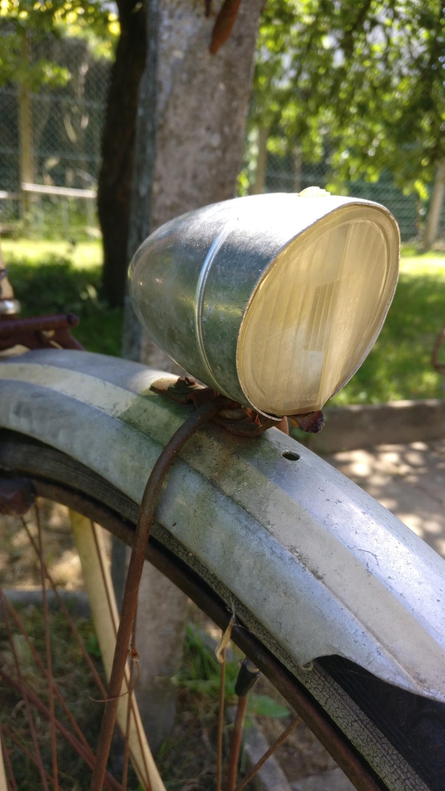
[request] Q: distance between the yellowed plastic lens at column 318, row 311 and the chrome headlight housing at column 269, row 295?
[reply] Around 2.2 cm, point to point.
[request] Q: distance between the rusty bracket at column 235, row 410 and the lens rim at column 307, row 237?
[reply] Around 8.4 cm, point to point.
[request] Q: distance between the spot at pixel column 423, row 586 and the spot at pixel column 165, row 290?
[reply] Around 13.6 cm, point to point.
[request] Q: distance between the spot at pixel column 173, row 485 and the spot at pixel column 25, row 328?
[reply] Around 14.6 cm, point to point.
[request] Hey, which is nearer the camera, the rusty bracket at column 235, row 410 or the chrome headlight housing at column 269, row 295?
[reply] the chrome headlight housing
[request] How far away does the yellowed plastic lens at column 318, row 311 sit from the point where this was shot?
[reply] 28.0 cm.
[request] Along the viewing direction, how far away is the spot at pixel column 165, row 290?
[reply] I'd estimate 30.0 cm.
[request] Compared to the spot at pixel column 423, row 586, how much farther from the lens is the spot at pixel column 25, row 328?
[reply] Estimated 14.3 cm.
